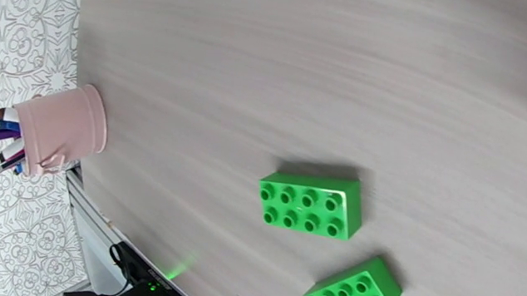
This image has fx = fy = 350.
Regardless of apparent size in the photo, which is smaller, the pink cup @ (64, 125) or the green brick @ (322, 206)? green brick
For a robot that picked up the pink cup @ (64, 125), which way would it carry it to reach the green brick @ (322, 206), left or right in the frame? right
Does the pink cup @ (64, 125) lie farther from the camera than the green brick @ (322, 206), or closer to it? farther
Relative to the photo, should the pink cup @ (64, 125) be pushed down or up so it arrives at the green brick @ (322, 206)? down
